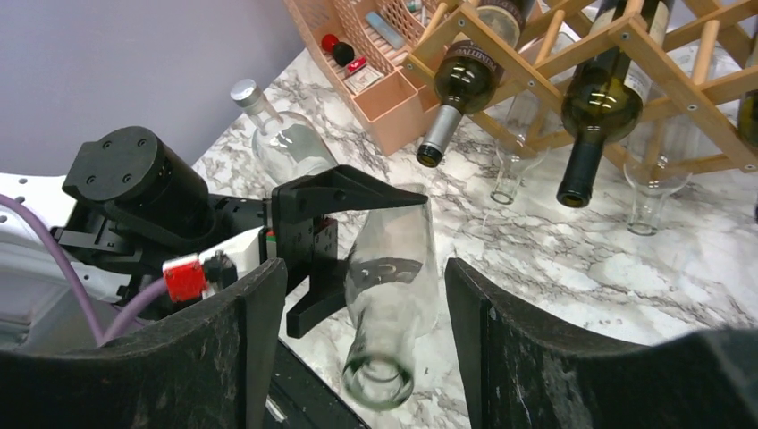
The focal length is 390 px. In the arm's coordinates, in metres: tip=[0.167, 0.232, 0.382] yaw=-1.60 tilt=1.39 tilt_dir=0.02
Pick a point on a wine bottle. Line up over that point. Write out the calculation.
Wine bottle: pixel (609, 88)
Where the gripper would land: (460, 379)
Offset right in the picture ≈ 0.183 m
Offset up in the picture ≈ 0.233 m
Picture right, in the arm's axes = (cos(yaw), sin(yaw)) = (cos(-1.60), sin(-1.60)) = (-0.029, -1.000)
Picture up, in the arm's axes = (-sin(yaw), cos(yaw)) = (1.000, -0.029)
Move = offset right × picture right + offset up × picture up = 0.183 × (-0.029, -1.000) + 0.233 × (1.000, -0.029) = (0.228, -0.190) m
Goal = tip + move = (0.167, 0.232) + (0.228, -0.190) = (0.395, 0.042) m
Distance to move = √(0.228² + (-0.190)²) = 0.297 m
Already lined up (within 0.02 m)? 0.297 ≥ 0.02, so no
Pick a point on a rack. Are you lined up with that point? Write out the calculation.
Rack: pixel (693, 97)
Where the gripper would land: (460, 379)
Offset right in the picture ≈ 0.252 m
Offset up in the picture ≈ 0.214 m
Picture right, in the arm's axes = (cos(yaw), sin(yaw)) = (cos(-1.60), sin(-1.60)) = (-0.029, -1.000)
Picture up, in the arm's axes = (-sin(yaw), cos(yaw)) = (1.000, -0.029)
Move = offset right × picture right + offset up × picture up = 0.252 × (-0.029, -1.000) + 0.214 × (1.000, -0.029) = (0.207, -0.258) m
Goal = tip + move = (0.167, 0.232) + (0.207, -0.258) = (0.374, -0.026) m
Distance to move = √(0.207² + (-0.258)²) = 0.331 m
Lined up (within 0.02 m)? 0.331 ≥ 0.02, so no
